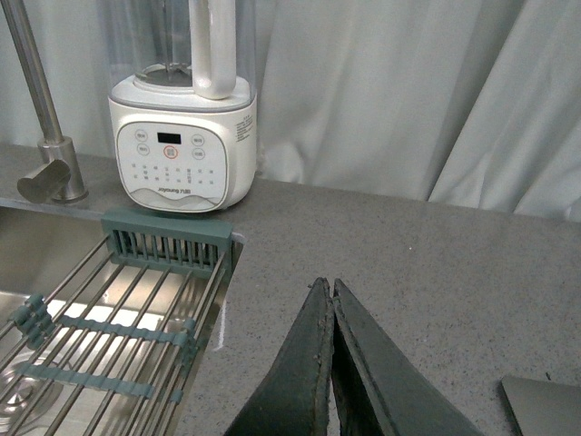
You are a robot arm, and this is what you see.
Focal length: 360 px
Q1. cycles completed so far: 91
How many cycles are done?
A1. 91 cycles

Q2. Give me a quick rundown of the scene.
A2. A grey speckled countertop with a white blender-like appliance near the back, in front of a pale curtain-like backdrop. To the left is a metal sink with a rod rack over it and part of a metal tap. Dark gripper fingers reach in from the bottom, and a flat dark item sits at the lower right edge.

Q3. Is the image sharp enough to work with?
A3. Yes, it's reasonably clear and evenly lit, though small lettering is hard to read.

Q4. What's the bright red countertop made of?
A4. The countertop is grey and speckled, not bright red, and I can't confirm its material from here.

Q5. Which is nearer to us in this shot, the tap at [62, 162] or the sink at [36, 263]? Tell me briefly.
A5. The tap is closest.

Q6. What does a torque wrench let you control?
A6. How tightly a fastener is turned

